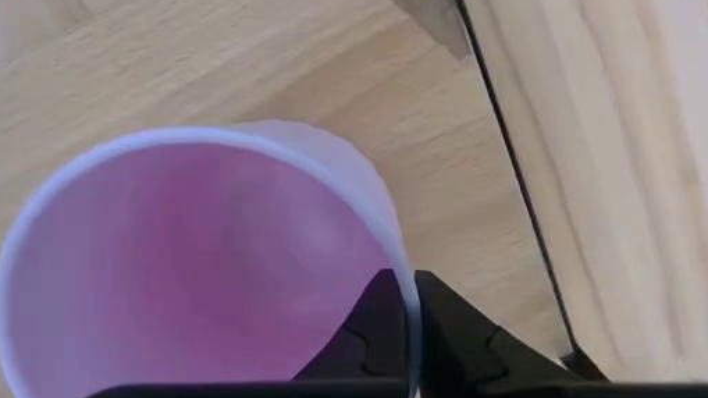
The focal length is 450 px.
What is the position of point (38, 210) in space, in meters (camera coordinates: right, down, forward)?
(-0.062, 0.002, 0.090)

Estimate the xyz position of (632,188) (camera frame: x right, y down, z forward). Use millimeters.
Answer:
(137, -5, 215)

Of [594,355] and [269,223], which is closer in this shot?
[269,223]

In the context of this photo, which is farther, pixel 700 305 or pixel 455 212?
pixel 700 305

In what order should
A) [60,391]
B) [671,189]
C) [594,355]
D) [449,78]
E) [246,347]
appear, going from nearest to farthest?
[60,391] < [246,347] < [449,78] < [671,189] < [594,355]

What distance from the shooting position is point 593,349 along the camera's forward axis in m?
0.234

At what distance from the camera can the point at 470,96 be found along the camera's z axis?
0.166m

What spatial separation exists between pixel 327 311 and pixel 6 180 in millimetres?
134

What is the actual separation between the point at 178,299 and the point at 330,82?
9.0cm

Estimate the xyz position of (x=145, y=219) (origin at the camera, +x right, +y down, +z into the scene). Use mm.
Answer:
(-58, 6, 127)

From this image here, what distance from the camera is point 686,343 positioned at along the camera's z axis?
0.759ft

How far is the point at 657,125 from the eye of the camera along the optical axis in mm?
209

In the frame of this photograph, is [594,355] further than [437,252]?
Yes

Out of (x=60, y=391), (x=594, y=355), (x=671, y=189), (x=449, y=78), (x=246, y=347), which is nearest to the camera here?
(x=60, y=391)

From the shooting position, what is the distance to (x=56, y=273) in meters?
0.101

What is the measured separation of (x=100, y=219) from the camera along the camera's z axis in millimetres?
111

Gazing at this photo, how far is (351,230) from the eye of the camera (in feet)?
0.518

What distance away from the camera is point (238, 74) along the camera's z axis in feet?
0.546

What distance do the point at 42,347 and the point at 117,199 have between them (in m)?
0.037

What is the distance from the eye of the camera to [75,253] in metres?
0.106

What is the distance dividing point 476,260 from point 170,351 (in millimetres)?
115

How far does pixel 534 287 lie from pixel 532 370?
13.2 centimetres

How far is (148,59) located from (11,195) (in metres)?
0.077
